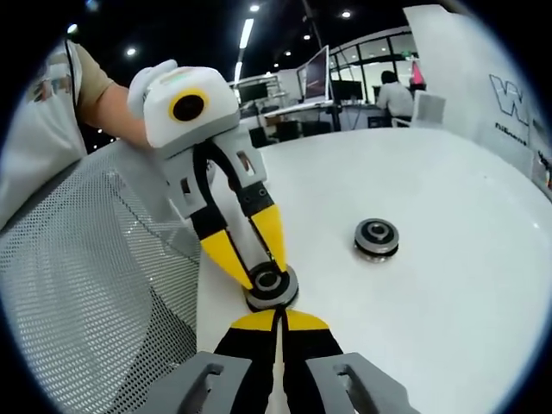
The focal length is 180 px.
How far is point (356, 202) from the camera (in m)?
0.22
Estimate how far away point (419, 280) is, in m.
0.11
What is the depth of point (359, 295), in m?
0.12
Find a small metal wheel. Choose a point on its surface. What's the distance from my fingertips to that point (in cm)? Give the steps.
Where the fingertips would meet: at (283, 303), depth ≈ 12.5 cm
Small metal wheel: at (274, 289), depth ≈ 12.0 cm
Forward = object depth - fingertip depth = 12.0 - 12.5 = -0.5 cm
Right of the fingertips ≈ -0.6 cm
Down from the fingertips ≈ -1.4 cm
Straight-line distance = √(forward² + right² + down²) = √((-0.5)² + (-0.6)² + (-1.4)²) = 1.6 cm
